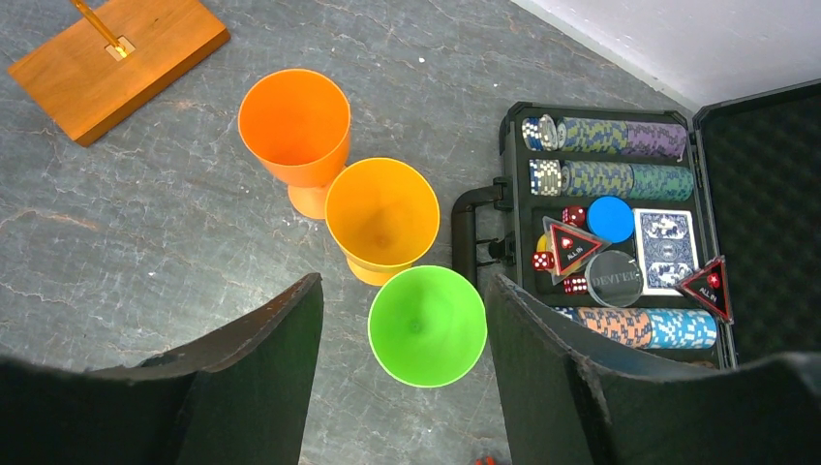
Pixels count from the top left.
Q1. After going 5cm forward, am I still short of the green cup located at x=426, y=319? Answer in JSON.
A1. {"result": true}

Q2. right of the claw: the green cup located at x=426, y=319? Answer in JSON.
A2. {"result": true}

